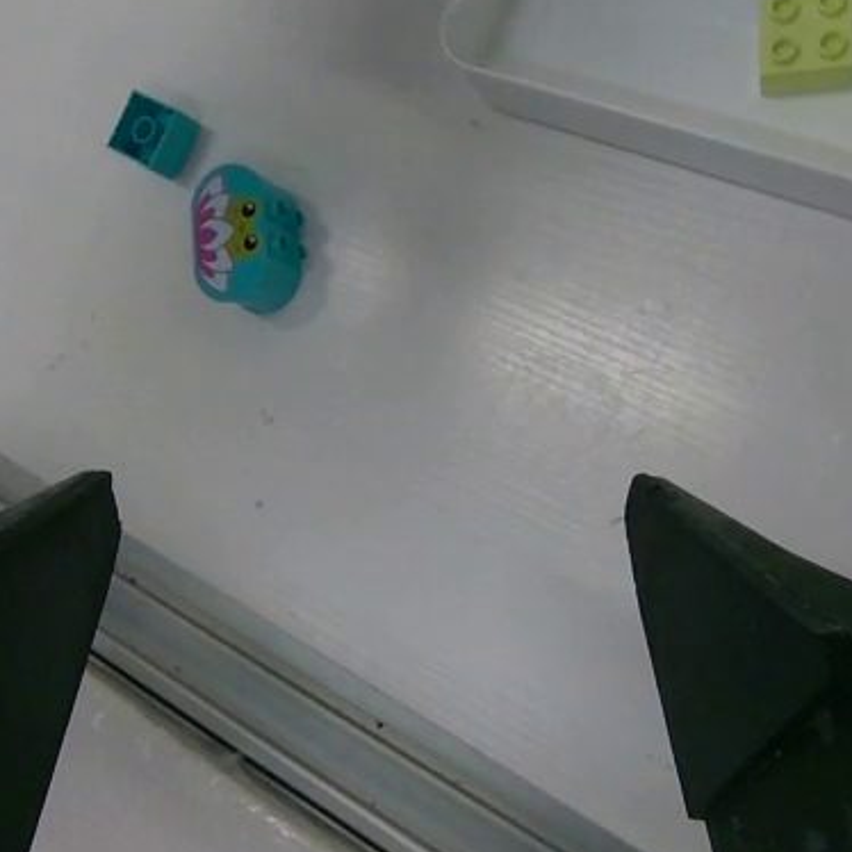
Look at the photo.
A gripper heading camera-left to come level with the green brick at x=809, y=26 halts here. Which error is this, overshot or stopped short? Overshot.
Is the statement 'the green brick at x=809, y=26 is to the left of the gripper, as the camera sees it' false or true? False.
